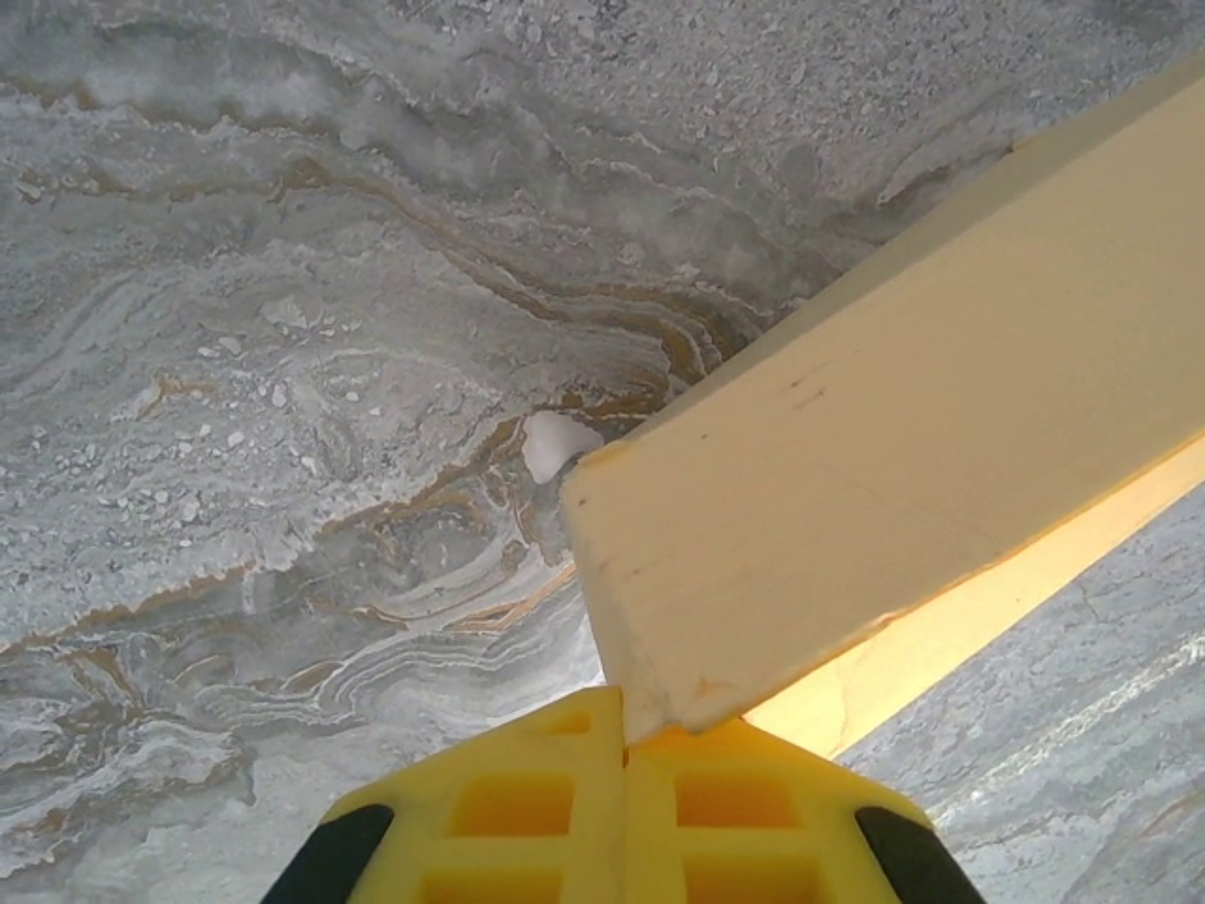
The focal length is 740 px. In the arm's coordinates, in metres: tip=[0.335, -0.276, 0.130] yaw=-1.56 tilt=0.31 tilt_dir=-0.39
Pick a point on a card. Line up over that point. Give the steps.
Card: pixel (829, 488)
Where the gripper would land: (571, 515)
Error right in the picture ≈ 0.027 m
Error up in the picture ≈ 0.030 m
Picture right, in the arm's axes = (cos(yaw), sin(yaw)) = (cos(-1.56), sin(-1.56)) = (0.011, -1.000)
Picture up, in the arm's axes = (-sin(yaw), cos(yaw)) = (1.000, 0.011)
Move = error right × picture right + error up × picture up = 0.027 × (0.011, -1.000) + 0.030 × (1.000, 0.011) = (0.030, -0.027) m
New position = tip + move = (0.335, -0.276) + (0.030, -0.027) = (0.365, -0.303) m
Distance to move = √(0.030² + (-0.027)²) = 0.040 m
Lined up to begin with (within 0.02 m)? 0.040 ≥ 0.02, so no
